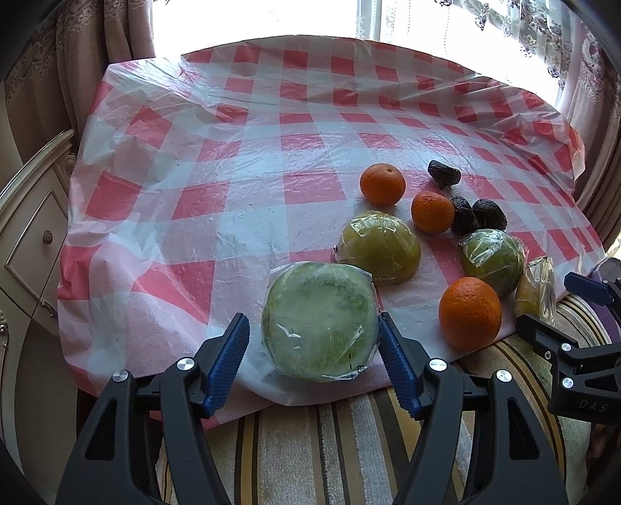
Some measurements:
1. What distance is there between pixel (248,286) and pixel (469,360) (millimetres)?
approximately 156 millimetres
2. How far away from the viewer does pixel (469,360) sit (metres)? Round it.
approximately 0.12 metres
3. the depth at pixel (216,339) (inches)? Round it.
approximately 4 inches
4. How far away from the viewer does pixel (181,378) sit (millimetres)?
approximately 63 millimetres
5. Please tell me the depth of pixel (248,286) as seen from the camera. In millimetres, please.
approximately 158 millimetres
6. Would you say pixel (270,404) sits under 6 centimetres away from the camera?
no
